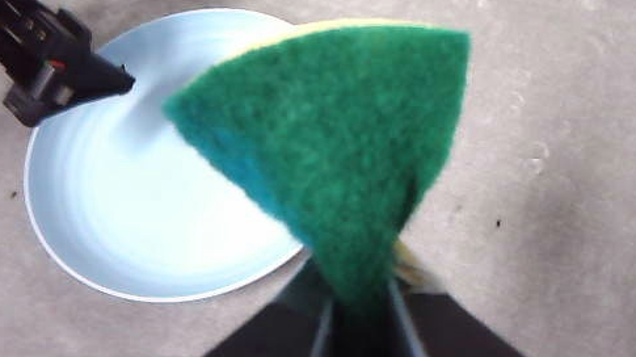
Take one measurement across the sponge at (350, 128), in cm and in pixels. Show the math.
True size ≈ 4.8 cm
Edge pixels: (265, 210), (454, 30)
Size in pixels = √((454 - 265)² + (210 - 30)²) = 261 px
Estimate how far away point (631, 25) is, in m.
0.404
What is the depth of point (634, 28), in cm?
40.3
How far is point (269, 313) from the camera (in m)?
0.094
